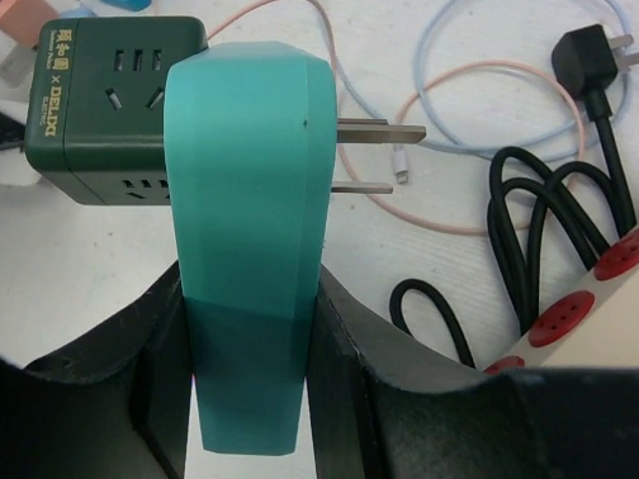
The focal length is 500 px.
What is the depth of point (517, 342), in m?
0.26
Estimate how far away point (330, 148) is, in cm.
9.1
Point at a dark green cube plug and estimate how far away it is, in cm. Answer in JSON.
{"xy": [94, 133], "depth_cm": 15.3}
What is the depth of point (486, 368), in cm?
28.2
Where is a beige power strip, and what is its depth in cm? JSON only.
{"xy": [597, 326], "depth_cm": 21.3}
